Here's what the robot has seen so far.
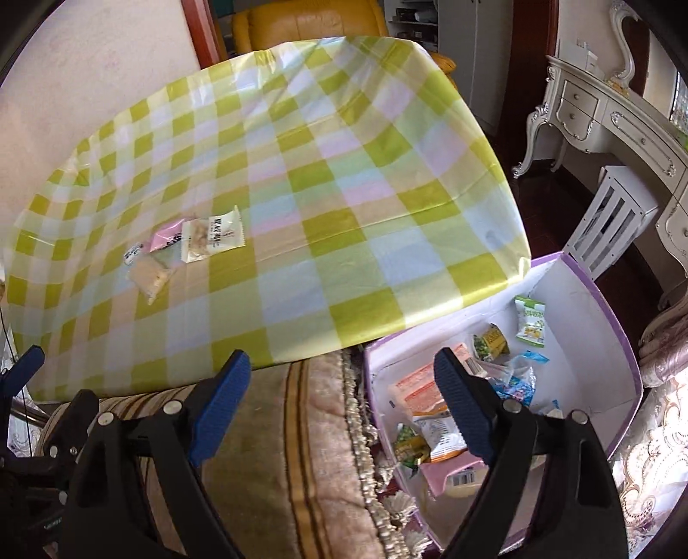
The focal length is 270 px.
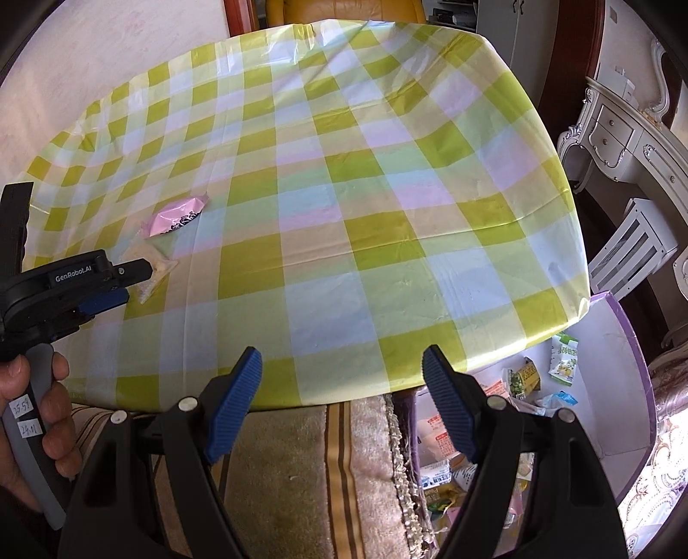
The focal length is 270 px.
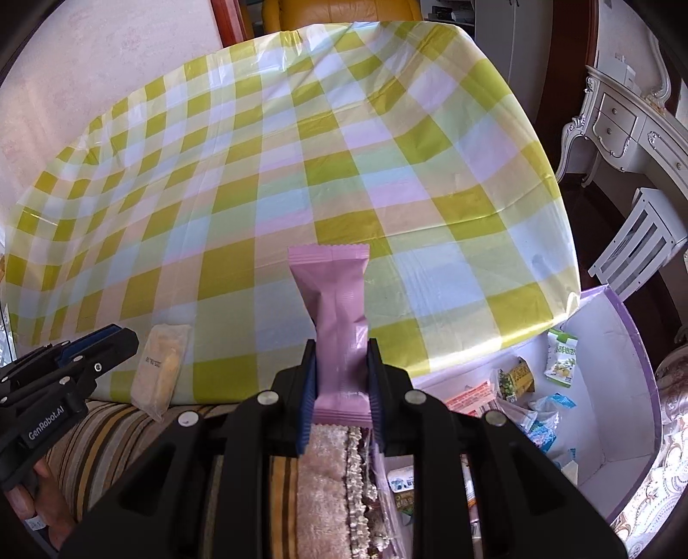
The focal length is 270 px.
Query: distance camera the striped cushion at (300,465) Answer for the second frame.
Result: about 0.116 m
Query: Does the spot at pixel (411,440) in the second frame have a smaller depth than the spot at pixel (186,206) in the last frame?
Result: yes
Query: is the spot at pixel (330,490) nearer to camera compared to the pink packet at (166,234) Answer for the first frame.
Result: yes
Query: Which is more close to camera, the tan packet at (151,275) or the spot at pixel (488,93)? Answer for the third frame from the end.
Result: the tan packet at (151,275)
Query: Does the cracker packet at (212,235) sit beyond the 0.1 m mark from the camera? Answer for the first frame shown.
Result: yes
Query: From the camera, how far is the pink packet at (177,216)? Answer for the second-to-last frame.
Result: about 0.234 m
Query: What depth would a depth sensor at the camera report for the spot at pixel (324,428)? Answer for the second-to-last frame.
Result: about 0.141 m
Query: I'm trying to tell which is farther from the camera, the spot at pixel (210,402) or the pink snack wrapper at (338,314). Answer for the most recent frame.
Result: the spot at pixel (210,402)
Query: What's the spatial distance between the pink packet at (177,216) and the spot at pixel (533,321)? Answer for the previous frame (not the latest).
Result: about 0.348 m
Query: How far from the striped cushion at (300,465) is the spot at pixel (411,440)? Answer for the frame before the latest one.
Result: about 0.080 m
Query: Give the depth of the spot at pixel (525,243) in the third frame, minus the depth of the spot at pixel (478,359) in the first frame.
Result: -0.114 m
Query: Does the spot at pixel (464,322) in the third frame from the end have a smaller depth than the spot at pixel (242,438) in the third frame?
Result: no
